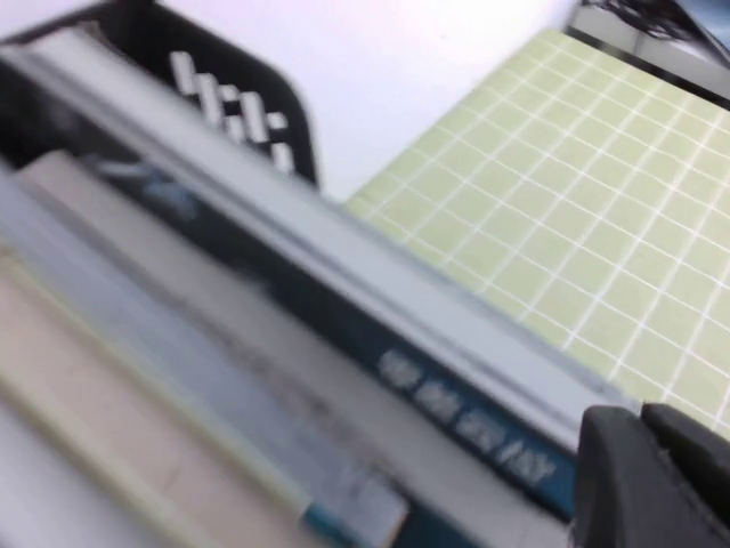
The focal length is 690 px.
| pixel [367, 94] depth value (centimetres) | 55.1 |
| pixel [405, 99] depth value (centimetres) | 61.8 |
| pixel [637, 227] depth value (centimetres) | 68.9 |
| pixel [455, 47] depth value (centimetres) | 65.0 |
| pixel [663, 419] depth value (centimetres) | 10.7 |
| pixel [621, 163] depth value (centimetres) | 75.9 |
